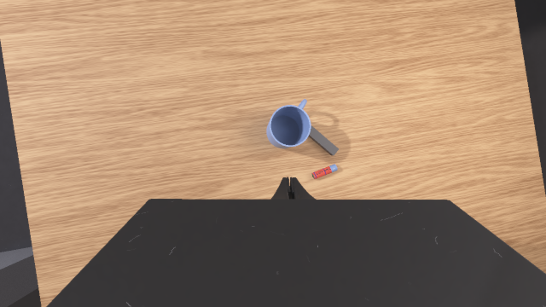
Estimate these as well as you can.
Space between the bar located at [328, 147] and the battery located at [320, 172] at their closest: 2.2 cm
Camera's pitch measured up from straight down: 5 deg
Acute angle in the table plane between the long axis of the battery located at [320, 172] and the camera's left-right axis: 21 deg
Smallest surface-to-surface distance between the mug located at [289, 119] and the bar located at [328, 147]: 1.2 cm
